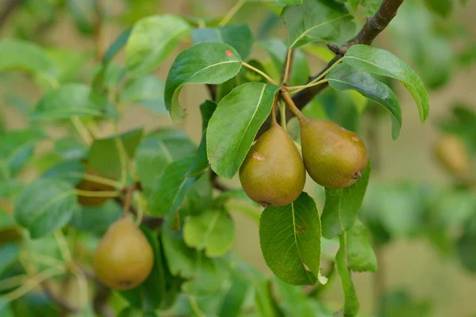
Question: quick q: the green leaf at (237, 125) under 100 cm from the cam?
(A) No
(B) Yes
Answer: B

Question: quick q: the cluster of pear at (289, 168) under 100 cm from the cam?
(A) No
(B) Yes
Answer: B

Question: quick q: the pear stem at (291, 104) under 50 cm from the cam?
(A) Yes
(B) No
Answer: B

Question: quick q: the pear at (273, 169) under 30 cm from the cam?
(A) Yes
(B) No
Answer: B

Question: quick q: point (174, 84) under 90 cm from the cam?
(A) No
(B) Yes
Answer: B

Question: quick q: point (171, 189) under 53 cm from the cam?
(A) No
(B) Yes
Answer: A

